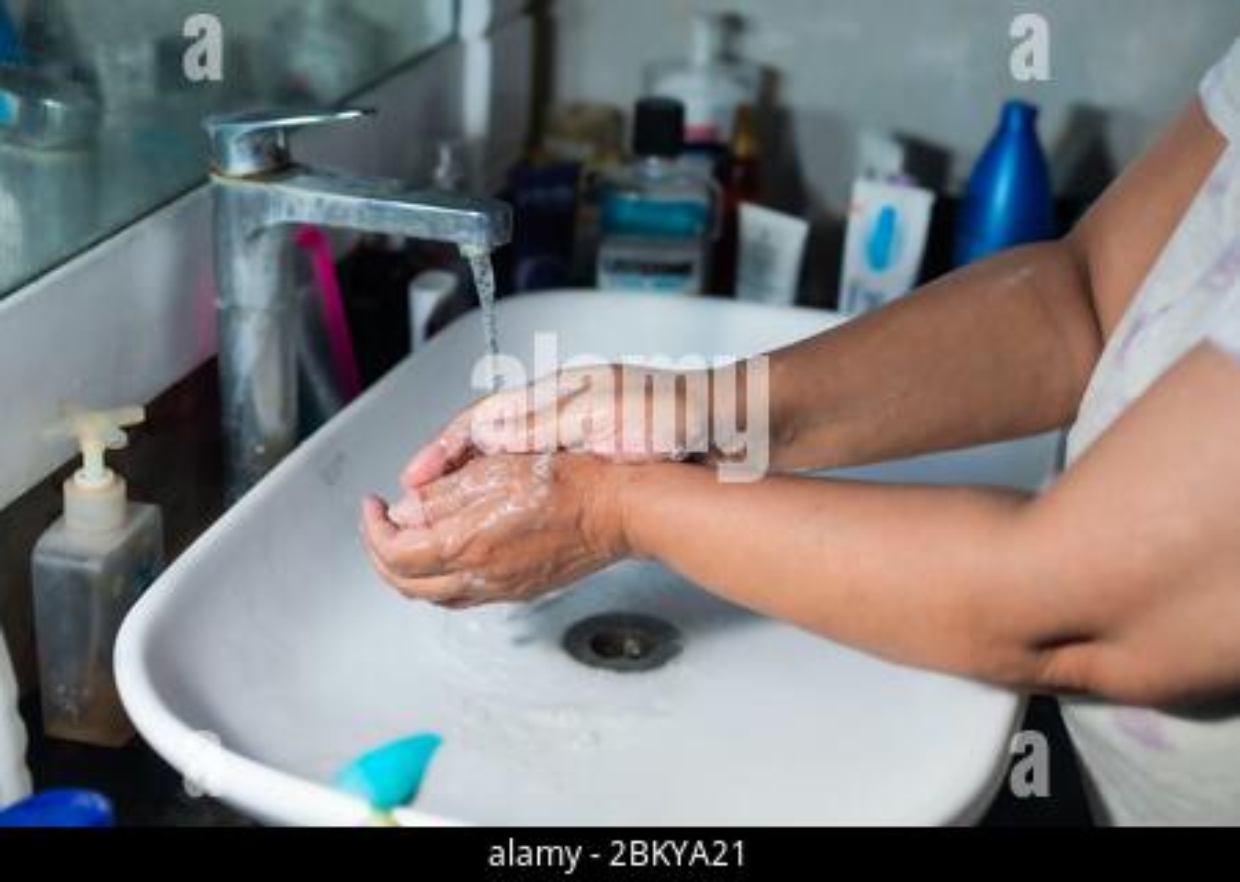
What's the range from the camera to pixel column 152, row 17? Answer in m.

Somewhere near 1.444 meters.

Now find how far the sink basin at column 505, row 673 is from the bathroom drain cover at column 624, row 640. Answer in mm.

The distance is about 85 millimeters.

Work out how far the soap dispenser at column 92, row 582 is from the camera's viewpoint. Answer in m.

The depth is 1.289 meters.

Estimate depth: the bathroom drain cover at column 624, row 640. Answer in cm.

The bathroom drain cover at column 624, row 640 sits about 141.1 centimeters away.

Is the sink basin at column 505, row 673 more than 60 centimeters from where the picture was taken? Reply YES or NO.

YES

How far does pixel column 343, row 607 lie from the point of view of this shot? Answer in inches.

It's roughly 54.9 inches from the lens.

